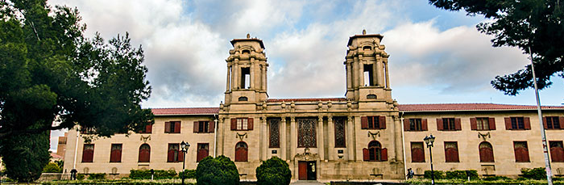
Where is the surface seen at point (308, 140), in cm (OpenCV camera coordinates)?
(280, 489, 3836)

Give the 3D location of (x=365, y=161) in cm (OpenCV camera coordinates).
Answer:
(825, 677, 3657)

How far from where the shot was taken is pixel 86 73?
16908 mm

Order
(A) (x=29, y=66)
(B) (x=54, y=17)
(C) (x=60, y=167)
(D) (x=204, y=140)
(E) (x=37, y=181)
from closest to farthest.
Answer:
(A) (x=29, y=66) < (B) (x=54, y=17) < (E) (x=37, y=181) < (D) (x=204, y=140) < (C) (x=60, y=167)

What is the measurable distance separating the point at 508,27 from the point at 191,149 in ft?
106

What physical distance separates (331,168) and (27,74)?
2805 centimetres

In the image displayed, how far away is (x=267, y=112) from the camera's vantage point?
3898 cm

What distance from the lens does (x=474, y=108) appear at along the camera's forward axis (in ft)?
122

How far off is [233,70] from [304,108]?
8812mm

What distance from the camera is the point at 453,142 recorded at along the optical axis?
36650 mm

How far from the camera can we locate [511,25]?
45.4 ft

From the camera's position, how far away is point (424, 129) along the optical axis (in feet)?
122

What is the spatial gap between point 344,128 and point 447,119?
10462mm

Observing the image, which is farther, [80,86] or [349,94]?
[349,94]

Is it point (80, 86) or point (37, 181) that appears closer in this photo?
point (80, 86)

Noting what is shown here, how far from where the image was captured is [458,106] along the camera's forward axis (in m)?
38.9

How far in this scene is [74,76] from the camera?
15.8m

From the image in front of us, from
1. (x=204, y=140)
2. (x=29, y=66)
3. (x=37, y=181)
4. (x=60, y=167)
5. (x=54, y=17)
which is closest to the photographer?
(x=29, y=66)

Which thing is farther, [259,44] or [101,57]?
[259,44]

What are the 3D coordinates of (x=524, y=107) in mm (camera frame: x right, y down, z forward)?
(24034, 1514, 35983)

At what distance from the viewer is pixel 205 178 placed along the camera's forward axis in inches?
838

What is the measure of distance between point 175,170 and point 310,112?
587 inches

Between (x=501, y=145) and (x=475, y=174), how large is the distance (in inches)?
160
